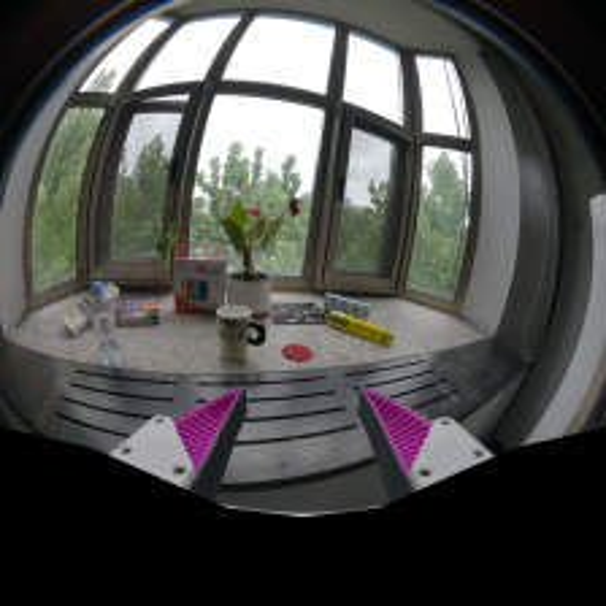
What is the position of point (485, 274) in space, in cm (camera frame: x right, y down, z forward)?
(107.5, -16.3, 107.7)

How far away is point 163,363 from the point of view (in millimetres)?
521

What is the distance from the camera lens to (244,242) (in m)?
0.792

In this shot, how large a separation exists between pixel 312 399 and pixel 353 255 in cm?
102.3

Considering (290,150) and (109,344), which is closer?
(109,344)

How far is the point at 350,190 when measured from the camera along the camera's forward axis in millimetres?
1205

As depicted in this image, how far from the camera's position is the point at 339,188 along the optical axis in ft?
3.608

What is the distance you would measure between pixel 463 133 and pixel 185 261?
5.673 ft

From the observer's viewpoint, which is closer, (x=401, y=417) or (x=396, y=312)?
(x=401, y=417)

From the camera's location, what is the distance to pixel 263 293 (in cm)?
85.7

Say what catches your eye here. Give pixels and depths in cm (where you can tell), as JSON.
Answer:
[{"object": "yellow box", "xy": [358, 325], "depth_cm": 84.4}, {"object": "small dark cup", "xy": [239, 334], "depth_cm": 57.3}, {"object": "stone window sill", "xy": [407, 353]}, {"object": "clear plastic bottle", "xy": [104, 315]}]

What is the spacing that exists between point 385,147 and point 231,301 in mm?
1267

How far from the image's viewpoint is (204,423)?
0.099m

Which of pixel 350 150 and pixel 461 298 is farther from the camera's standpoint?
pixel 461 298

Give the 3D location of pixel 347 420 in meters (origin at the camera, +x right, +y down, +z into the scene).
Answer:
(0.093, 0.248, 0.446)

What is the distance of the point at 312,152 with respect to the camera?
1.107 metres

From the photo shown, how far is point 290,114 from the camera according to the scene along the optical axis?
988mm

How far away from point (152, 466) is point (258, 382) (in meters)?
0.501
